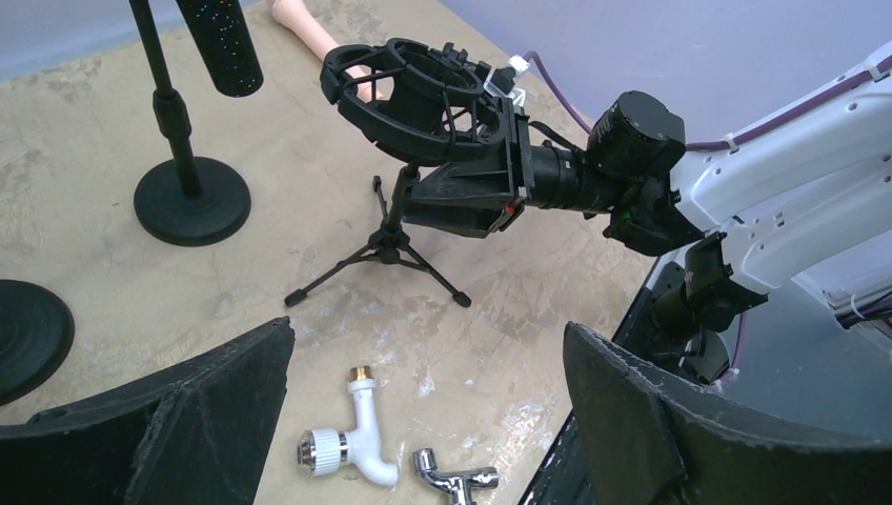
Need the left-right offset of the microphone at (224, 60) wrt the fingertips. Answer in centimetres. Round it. 16 centimetres left, approximately.
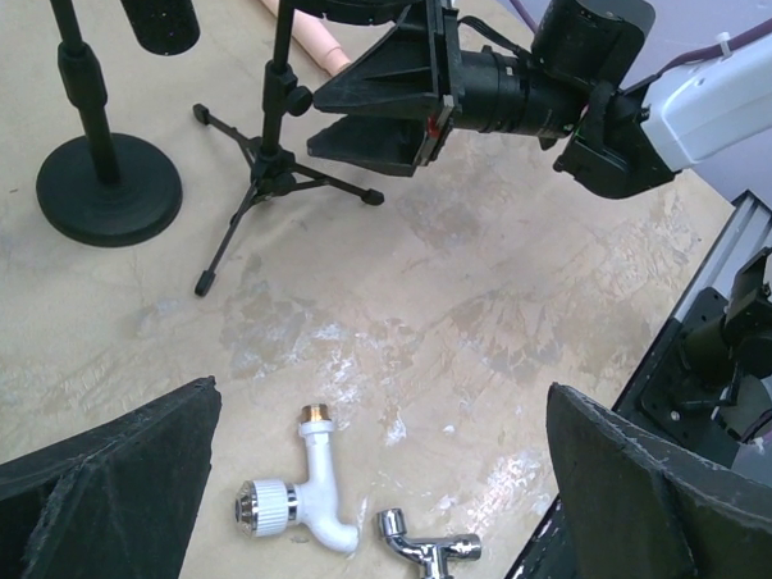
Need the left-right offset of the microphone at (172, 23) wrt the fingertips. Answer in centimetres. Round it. 13 centimetres left, approximately.
